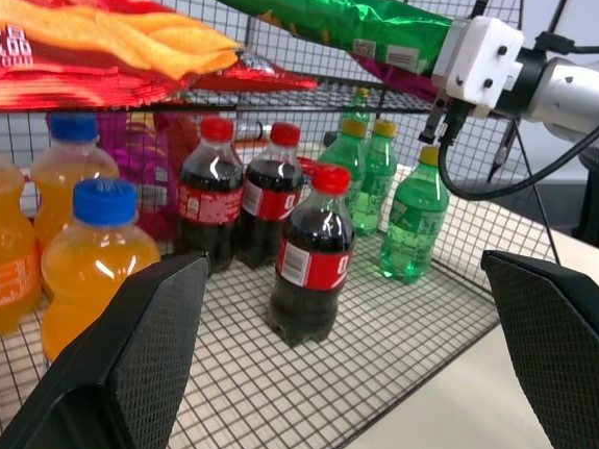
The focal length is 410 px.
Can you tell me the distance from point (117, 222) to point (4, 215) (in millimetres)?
127

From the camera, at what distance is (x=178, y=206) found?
37.3cm

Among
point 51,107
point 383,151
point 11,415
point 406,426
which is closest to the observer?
point 51,107

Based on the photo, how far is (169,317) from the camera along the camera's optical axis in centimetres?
7.7

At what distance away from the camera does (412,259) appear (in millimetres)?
460

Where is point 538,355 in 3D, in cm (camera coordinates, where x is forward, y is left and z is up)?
(7.8, -4.7, -2.6)

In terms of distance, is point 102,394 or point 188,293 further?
point 188,293

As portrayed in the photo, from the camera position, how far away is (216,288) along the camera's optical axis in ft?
1.329

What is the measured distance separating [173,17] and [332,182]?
156 millimetres

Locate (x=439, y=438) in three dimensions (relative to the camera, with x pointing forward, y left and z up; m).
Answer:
(0.294, -0.102, -0.157)

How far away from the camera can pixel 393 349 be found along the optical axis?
1.219 feet

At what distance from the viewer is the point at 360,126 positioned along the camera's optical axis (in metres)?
0.465

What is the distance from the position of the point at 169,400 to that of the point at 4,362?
0.922 feet

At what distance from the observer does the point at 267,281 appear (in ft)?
1.406

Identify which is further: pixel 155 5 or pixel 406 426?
pixel 406 426

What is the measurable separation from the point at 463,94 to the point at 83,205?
223mm

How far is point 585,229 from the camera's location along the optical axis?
3.244 feet

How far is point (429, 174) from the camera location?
42.8cm

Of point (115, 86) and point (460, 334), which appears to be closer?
point (115, 86)

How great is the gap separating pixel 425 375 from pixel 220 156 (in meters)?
0.262

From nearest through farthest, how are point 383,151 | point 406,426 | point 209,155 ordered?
point 406,426, point 209,155, point 383,151

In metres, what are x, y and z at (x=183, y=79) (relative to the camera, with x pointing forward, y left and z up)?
(0.161, 0.045, 0.057)

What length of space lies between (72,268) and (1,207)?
11.0 cm
